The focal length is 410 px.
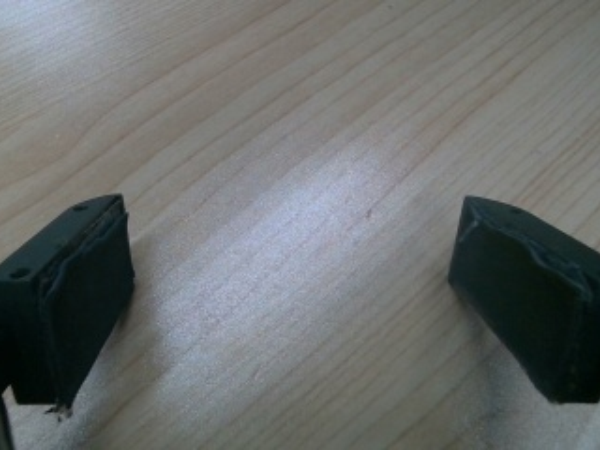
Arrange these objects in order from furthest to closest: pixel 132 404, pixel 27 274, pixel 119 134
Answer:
pixel 119 134, pixel 132 404, pixel 27 274

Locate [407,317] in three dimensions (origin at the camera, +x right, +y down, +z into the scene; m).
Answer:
(0.027, 0.023, 0.105)

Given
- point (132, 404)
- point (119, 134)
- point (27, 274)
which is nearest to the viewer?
point (27, 274)

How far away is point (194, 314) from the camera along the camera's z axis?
0.327 feet

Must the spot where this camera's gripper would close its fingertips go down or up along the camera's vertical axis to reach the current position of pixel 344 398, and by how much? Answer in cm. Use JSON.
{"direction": "down", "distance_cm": 3.8}

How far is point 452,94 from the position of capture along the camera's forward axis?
0.137 meters

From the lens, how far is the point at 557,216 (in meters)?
0.121

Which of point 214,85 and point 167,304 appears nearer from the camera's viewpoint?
point 167,304

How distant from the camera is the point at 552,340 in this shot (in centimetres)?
6.7

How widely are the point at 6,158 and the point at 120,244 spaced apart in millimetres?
60

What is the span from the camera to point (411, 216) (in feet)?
0.383

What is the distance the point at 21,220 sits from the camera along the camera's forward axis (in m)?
0.104

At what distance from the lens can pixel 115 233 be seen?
8.0 centimetres

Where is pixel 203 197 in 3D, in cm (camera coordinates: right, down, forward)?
(-2.7, -0.8, 11.3)

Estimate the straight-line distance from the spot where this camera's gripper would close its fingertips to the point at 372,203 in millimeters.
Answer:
22

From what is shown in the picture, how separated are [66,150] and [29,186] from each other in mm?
15

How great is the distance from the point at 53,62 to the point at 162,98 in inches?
1.57

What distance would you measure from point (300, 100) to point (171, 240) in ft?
0.198

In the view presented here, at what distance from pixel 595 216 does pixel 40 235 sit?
0.461 feet

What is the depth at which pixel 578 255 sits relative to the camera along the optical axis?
6.8cm

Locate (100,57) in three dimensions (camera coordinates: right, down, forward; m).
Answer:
(-0.066, -0.056, 0.129)

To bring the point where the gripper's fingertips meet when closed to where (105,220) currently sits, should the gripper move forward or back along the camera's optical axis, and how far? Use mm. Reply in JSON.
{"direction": "back", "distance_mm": 34}

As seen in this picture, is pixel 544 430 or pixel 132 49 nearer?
pixel 544 430

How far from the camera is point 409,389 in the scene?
98 millimetres

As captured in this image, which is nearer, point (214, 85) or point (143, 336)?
point (143, 336)

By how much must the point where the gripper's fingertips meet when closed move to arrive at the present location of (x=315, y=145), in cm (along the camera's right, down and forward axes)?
(0.4, -2.6, 1.1)
